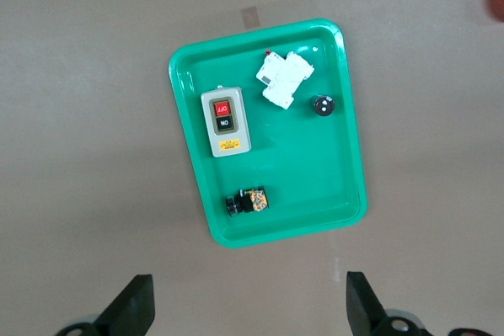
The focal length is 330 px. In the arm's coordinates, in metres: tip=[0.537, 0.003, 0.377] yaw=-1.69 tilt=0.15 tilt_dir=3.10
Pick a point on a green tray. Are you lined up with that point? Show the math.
Green tray: at (304, 157)
Where the gripper would land: (263, 138)
Gap right in the image ≈ 0.069 m
Gap up in the image ≈ -0.032 m
Image right, in the arm's axes = (cos(yaw), sin(yaw)) = (cos(-1.69), sin(-1.69)) = (-0.119, -0.993)
Image up, in the arm's axes = (-sin(yaw), cos(yaw)) = (0.993, -0.119)
Move = gap right × image right + gap up × image up = 0.069 × (-0.119, -0.993) + (-0.032) × (0.993, -0.119) = (-0.040, -0.065) m
Target = tip + move = (0.537, 0.003) + (-0.040, -0.065) = (0.497, -0.062) m
Distance to move = √((-0.040)² + (-0.065)²) = 0.076 m
Lined up (within 0.02 m)? 0.076 ≥ 0.02, so no
